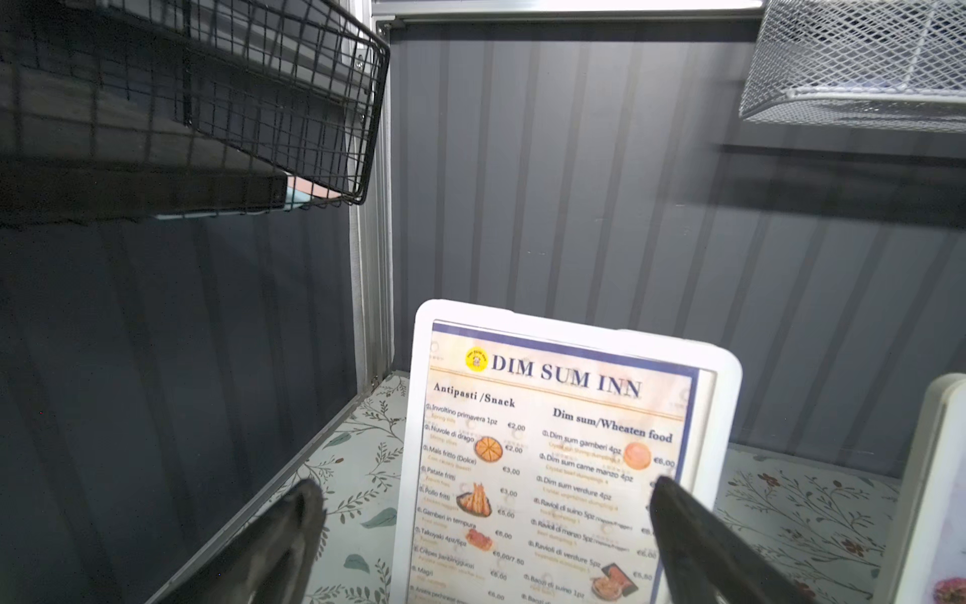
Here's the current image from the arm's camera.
(1) gripper has to go right for the DIM SUM INN menu?
Solution: yes
(2) How far must the jaws travel forward to reach the level of the DIM SUM INN menu in centimetres? Answer in a sentence.
Solution: I'd say 7.0 centimetres.
